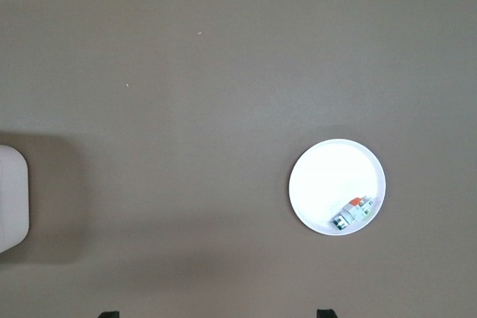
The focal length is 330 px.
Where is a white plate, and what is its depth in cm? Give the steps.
Location: (337, 171)
Edges: (289, 187), (385, 187)
Size in the image = 385 − 289 = 96 px
Actual size ≈ 18.4 cm
Distance from the camera = focal length × actual size / size in the image = 330 × 18.4 / 96 = 63.2 cm
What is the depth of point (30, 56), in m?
0.623
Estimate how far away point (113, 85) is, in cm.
63.0
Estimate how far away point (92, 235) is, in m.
0.663
